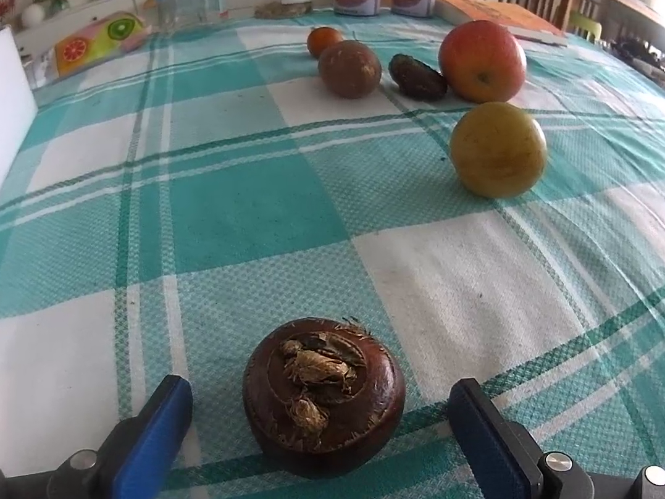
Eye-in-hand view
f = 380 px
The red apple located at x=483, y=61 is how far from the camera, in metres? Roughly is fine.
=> The camera is 0.21 metres from the red apple located at x=483, y=61.
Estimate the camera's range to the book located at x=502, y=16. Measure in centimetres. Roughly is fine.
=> About 42 centimetres from the camera.
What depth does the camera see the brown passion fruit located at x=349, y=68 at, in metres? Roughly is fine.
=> Around 0.22 metres.
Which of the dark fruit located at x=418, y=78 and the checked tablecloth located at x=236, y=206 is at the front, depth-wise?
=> The checked tablecloth, it seems.
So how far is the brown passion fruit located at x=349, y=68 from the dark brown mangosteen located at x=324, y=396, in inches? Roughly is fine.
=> 8 inches
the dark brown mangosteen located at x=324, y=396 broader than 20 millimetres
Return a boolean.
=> true
